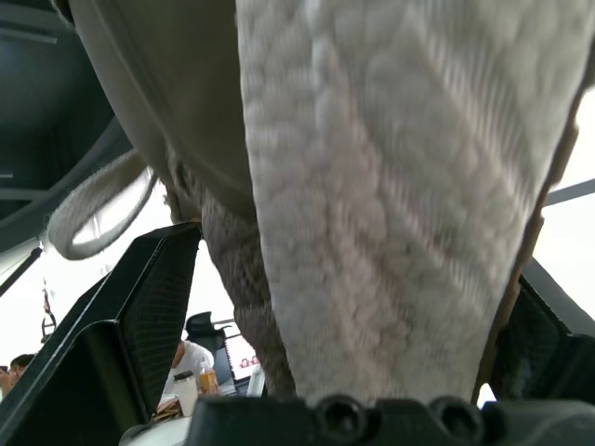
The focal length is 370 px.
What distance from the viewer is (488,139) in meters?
0.06

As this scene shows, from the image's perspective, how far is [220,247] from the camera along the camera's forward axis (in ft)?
0.29

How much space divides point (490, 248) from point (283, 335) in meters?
0.04

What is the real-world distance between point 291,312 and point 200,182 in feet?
0.14

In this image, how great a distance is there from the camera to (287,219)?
0.207ft

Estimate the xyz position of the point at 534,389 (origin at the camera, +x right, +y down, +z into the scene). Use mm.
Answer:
(43, 31, 65)

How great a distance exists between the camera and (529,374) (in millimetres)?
66

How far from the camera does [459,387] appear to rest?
2.87 inches

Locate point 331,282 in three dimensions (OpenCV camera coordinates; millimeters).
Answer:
(6, 11, 64)

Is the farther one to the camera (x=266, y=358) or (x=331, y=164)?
(x=266, y=358)

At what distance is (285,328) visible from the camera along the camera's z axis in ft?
0.23

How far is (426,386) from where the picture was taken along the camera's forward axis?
0.238 ft

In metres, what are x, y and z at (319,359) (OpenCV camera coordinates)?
(0.004, 0.027, 0.070)

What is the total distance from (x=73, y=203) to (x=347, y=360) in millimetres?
100

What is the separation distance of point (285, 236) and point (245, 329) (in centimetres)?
3.4

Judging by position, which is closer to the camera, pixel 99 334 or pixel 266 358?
pixel 99 334

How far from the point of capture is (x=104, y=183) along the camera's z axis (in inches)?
4.56

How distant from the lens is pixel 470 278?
6.3cm

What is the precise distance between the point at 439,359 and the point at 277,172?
0.155 feet

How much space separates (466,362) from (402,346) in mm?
14
